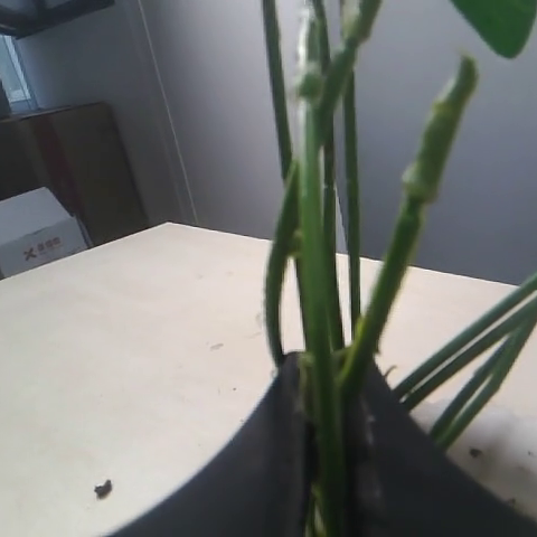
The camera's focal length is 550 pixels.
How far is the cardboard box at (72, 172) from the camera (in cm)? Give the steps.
Real size ≈ 41.0 cm
Edge pixels: (2, 195), (125, 155)
Size in pixels = √((125 − 2)² + (195 − 155)²) = 129 px
Depth = focal length × real size / size in pixels = 550 × 41.0 / 129 = 174.8 cm
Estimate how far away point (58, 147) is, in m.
1.627
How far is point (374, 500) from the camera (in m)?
0.066
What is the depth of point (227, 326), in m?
0.455
